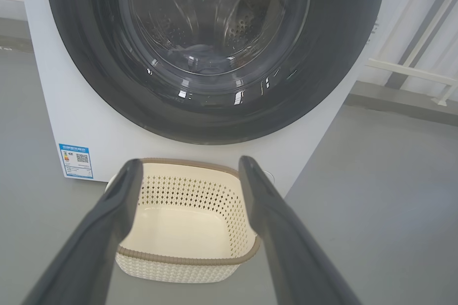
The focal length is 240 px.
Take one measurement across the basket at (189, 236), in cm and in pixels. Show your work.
Actual span ≈ 22.1 cm
Opposite edges: (183, 282), (199, 162)
Span in the image = √((199 - 183)² + (282 - 162)²) = 121 px
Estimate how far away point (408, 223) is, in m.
0.65
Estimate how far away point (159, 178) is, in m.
0.53
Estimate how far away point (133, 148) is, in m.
0.50
